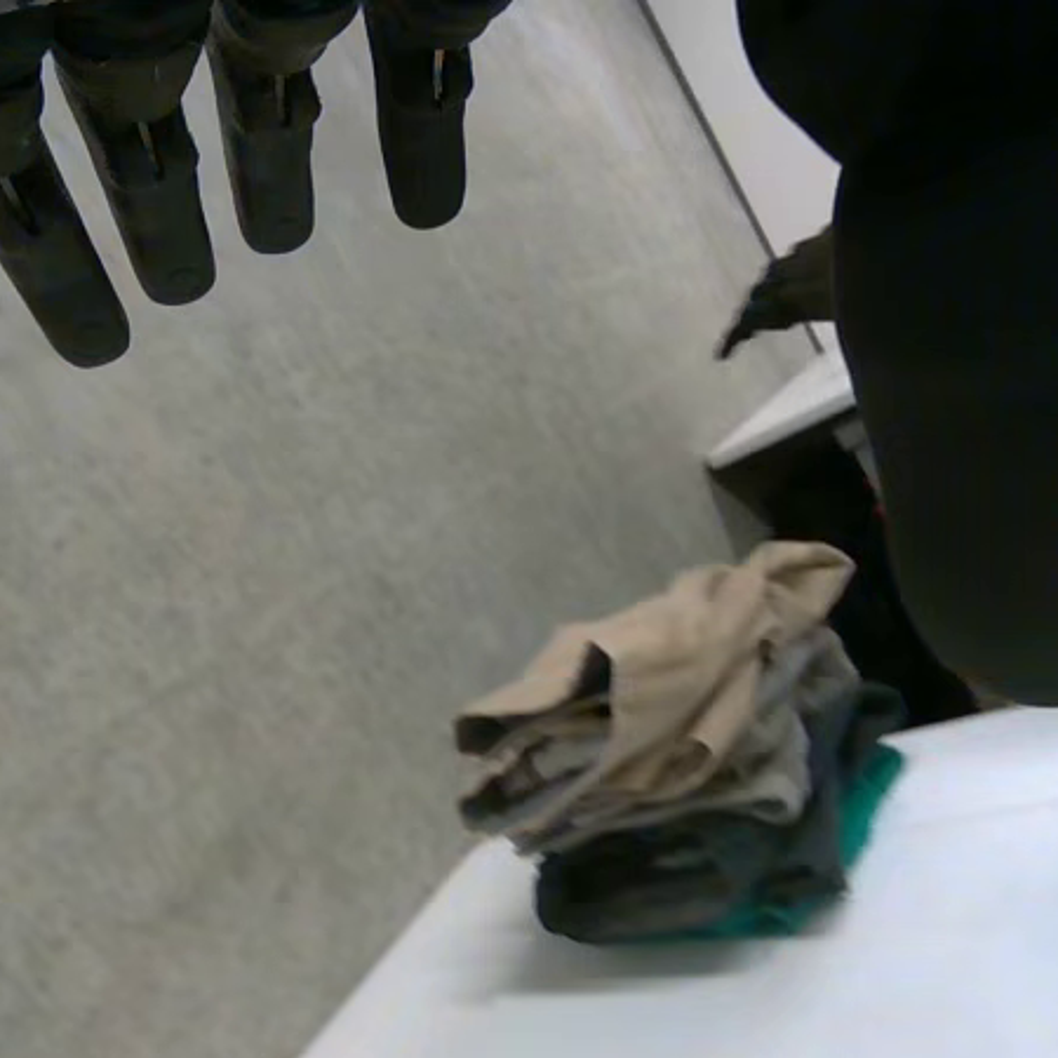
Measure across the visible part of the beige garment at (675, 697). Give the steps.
Physical span ≈ 10.0 cm
Edge pixels: (634, 606), (711, 776)
Span in the image = √((711 − 634)² + (776 − 606)²) = 187 px
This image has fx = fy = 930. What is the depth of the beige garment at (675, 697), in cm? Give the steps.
Depth = focal length × physical span ÷ span in the image = 930 × 10.0 ÷ 187 = 49.7 cm
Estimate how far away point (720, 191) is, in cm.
238.9
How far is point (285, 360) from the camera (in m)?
0.986
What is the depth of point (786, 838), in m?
0.521
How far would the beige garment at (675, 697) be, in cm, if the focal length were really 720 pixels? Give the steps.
Depth = focal length × physical span ÷ span in the image = 720 × 10.0 ÷ 187 = 38.5 cm
